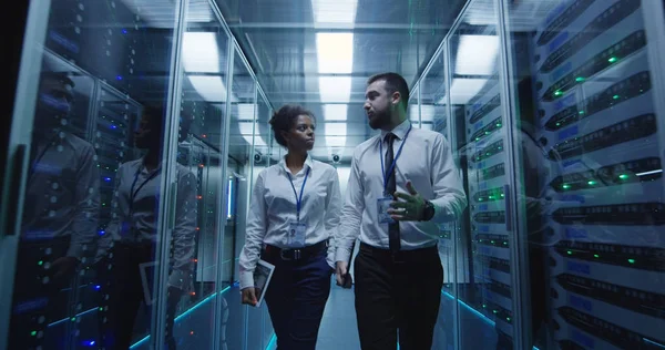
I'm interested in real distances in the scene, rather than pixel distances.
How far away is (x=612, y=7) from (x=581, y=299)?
3.88ft

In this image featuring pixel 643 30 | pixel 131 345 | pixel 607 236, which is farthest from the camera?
pixel 131 345

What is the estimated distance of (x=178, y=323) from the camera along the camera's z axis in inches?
74.9

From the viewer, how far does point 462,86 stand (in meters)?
2.63

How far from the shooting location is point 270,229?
6.17ft

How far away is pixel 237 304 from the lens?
323cm

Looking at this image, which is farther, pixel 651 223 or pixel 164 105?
pixel 164 105

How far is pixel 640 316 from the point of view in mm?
1155

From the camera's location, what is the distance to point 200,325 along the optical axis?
2.19 metres

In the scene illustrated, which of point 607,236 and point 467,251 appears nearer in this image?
point 607,236

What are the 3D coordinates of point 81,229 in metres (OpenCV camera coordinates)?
(-0.86, 0.19, 1.14)

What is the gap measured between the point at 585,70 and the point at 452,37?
151 centimetres

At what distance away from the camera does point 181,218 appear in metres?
1.79

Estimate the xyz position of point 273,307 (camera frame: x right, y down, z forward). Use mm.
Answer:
(-320, 715, 1800)

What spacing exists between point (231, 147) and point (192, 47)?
1.20 m

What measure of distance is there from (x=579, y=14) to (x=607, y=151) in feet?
2.05

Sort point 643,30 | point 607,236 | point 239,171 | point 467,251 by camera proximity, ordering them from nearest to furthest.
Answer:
1. point 643,30
2. point 607,236
3. point 467,251
4. point 239,171

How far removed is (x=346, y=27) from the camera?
9.81ft

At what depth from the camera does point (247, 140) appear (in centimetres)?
329

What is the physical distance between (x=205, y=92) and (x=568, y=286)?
235 cm

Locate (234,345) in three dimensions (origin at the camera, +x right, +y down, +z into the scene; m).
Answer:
(-0.79, 1.36, 2.67)

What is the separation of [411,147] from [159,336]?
1511 mm
